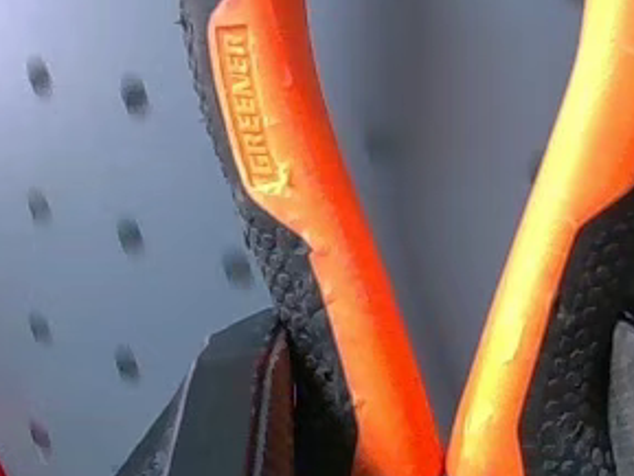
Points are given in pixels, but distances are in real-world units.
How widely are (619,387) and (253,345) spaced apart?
3.6cm

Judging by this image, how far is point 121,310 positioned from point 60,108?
0.04m

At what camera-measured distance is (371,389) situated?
85 mm

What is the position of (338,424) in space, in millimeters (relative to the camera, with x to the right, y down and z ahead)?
(2, 19, 86)

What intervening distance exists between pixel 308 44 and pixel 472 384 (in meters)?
0.04

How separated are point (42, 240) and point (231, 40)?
87 mm

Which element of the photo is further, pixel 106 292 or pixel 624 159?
pixel 106 292

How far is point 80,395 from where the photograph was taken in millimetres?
161

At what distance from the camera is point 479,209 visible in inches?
4.30

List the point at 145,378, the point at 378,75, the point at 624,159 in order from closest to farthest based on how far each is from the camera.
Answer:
the point at 624,159
the point at 378,75
the point at 145,378

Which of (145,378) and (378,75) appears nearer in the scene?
(378,75)

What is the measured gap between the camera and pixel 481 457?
84 millimetres

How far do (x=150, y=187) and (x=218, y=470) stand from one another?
77mm

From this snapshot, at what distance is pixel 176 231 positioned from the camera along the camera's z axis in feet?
0.45

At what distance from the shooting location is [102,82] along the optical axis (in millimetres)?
140

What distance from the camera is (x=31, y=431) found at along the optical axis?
17.3 cm

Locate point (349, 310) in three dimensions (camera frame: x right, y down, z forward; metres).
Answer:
(0.003, 0.007, 0.085)

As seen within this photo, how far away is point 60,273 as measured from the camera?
157 millimetres

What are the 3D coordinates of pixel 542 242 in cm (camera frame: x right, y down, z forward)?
(2.2, 0.1, 8.1)

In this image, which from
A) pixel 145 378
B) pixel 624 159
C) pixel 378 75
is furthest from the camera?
pixel 145 378

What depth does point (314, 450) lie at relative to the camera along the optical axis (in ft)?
0.29

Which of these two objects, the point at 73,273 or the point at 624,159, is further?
the point at 73,273

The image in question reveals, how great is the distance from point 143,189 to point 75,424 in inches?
2.06
